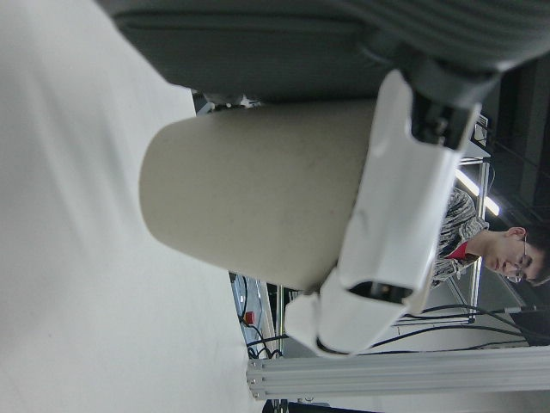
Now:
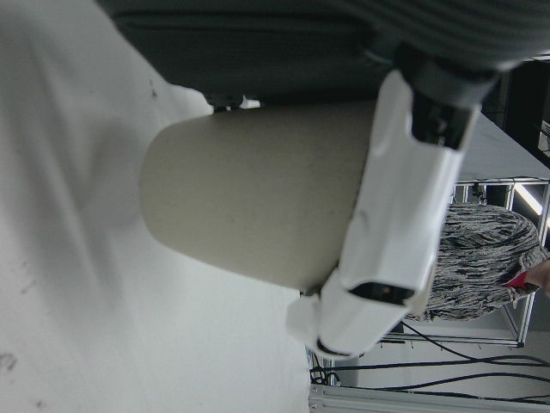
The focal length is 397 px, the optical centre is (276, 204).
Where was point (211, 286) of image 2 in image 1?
[70, 202]
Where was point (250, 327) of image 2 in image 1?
[146, 271]
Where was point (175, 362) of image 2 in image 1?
out of view
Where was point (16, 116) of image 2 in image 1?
out of view
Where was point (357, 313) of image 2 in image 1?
moved
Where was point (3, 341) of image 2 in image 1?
out of view
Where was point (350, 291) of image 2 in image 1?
on the gripper
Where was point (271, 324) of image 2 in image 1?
[182, 279]
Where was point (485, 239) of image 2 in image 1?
hidden
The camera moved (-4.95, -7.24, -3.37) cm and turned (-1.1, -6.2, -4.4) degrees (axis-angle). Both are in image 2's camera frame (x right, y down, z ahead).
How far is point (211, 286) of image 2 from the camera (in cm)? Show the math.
Same point in image 1: (70, 202)
Lens distortion: small
Corrected for the turn = (70, 202) rotated by (1.1, 6.2, 4.4) degrees = (123, 181)
Disparity in y = 181 − 286 = -105 px
Pixels from centre = 181 − 204 = -23 px
Depth = (focal length × move down − pixels from centre × move ahead) / disparity = (397 × (-7.24) − (-23) × (-3.37)) / (-105) = (-2874.28 − 77.51) / (-105) = -2951.79 / (-105) = 28.1 cm
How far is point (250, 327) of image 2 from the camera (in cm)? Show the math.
Same point in image 1: (146, 271)
Lens distortion: small
Corrected for the turn = (146, 271) rotated by (1.1, 6.2, 4.4) degrees = (188, 253)
Disparity in y = 253 − 327 = -74 px
Pixels from centre = 253 − 204 = 49 px
Depth = (focal length × move down − pixels from centre × move ahead) / disparity = (397 × (-7.24) − 49 × (-3.37)) / (-74) = (-2874.28 − (-165.13)) / (-74) = -2709.15 / (-74) = 36.6 cm
